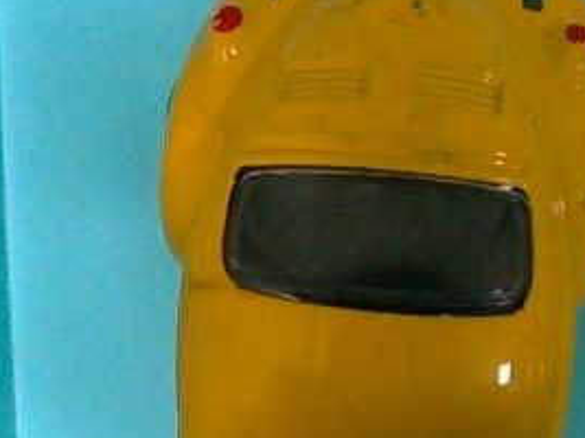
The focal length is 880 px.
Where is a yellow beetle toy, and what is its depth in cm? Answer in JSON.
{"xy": [384, 404], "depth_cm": 7.3}
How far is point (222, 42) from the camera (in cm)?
8.6
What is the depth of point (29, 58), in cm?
20.8
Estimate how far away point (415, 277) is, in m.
0.071
